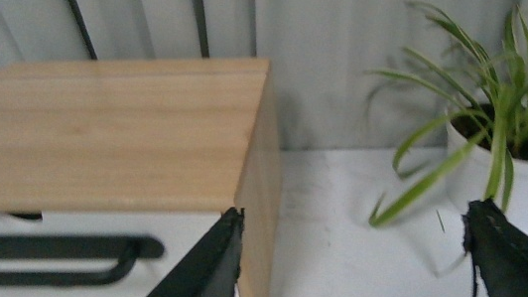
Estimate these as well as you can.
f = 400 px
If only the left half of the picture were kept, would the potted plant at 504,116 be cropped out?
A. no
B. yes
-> B
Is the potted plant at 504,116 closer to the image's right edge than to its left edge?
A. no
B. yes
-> B
